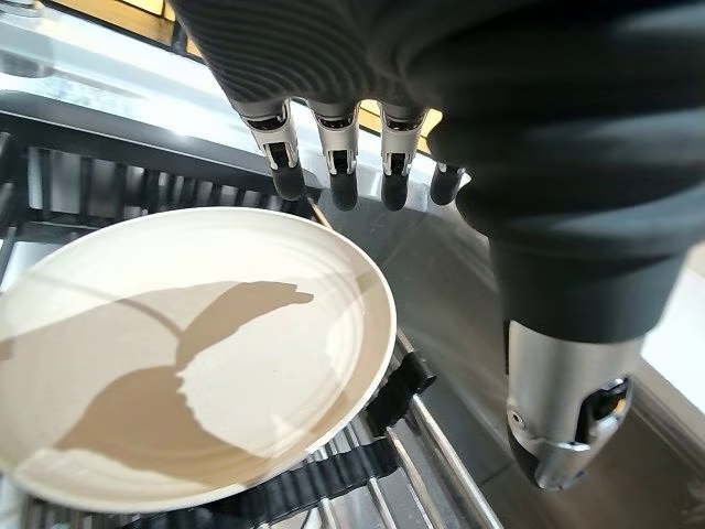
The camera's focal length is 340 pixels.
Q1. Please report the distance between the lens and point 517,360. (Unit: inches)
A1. Depth: 3.0 inches.

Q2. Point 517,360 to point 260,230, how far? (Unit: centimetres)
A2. 20.7 centimetres

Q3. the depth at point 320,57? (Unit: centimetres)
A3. 6.7 centimetres.

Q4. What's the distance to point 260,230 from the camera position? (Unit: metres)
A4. That's 0.245 metres.

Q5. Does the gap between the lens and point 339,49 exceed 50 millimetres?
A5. Yep

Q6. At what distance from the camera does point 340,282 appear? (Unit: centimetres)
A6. The camera is 22.8 centimetres from point 340,282.

